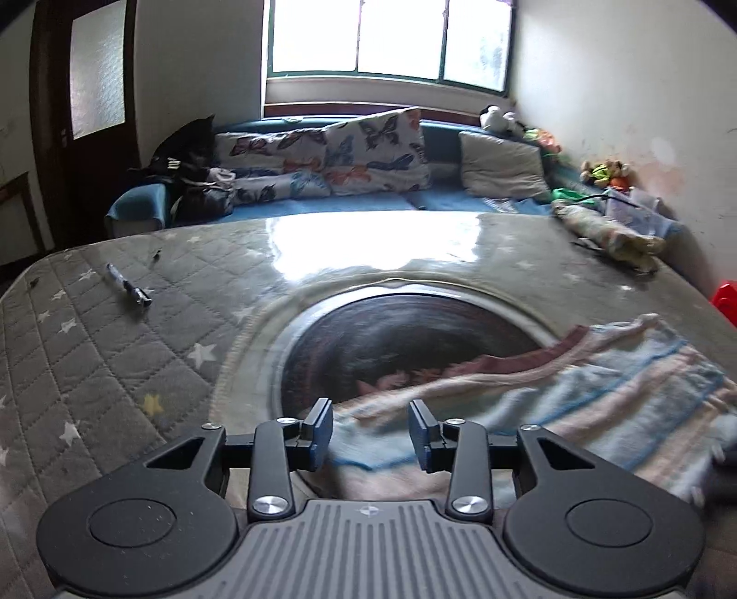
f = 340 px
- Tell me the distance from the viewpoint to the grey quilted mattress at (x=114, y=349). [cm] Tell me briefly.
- Approximately 24.5 cm.
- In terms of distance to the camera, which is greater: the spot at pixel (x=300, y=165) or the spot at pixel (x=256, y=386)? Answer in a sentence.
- The more distant is the spot at pixel (x=300, y=165).
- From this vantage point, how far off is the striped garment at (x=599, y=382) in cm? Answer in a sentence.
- The camera is 23.5 cm from the striped garment at (x=599, y=382).
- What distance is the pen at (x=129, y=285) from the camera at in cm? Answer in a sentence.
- It's roughly 30.8 cm from the lens.
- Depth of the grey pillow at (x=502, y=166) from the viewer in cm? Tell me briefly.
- Maybe 184.1 cm.
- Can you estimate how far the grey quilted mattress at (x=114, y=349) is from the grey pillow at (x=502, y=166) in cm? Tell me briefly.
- 215.2 cm
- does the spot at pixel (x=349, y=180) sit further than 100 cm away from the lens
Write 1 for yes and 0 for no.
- 1
